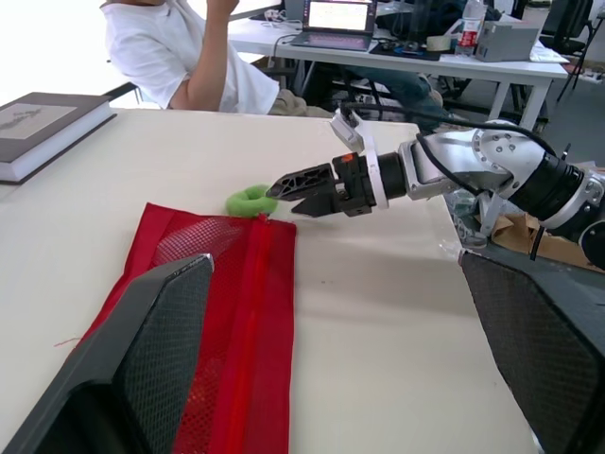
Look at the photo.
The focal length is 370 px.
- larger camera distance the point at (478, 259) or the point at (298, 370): point at (298, 370)
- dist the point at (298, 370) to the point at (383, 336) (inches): 3
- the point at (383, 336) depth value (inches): 13
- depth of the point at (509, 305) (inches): 3
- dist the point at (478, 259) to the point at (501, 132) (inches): 11
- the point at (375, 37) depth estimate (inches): 56
